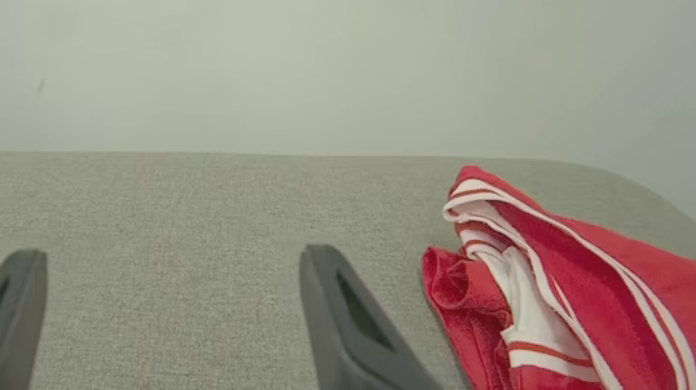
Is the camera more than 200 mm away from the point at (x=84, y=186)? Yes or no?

yes

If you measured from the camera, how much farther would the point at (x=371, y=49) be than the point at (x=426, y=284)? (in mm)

roughly 308 mm

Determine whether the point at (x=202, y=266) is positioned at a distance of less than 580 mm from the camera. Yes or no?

yes

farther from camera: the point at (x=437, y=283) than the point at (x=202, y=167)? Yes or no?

no

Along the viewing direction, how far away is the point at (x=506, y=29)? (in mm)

roughly 649 mm

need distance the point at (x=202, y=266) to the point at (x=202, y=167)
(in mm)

roughly 131 mm

